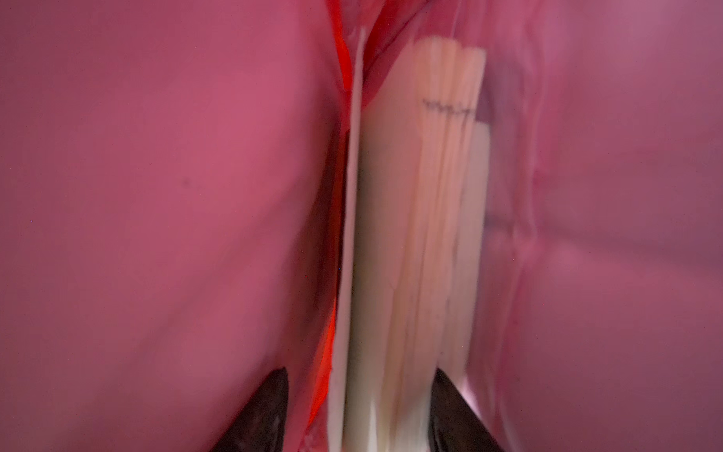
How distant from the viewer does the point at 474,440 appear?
6.3 centimetres

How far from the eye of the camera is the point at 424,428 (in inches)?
3.13

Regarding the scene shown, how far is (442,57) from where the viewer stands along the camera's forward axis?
6.9 centimetres

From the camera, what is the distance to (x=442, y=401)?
76mm

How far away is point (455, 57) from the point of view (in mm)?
68

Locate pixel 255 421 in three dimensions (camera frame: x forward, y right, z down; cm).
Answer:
(6.7, -2.8, 4.8)

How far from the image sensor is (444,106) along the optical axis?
0.070 m

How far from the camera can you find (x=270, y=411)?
2.87 inches

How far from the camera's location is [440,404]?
76 millimetres

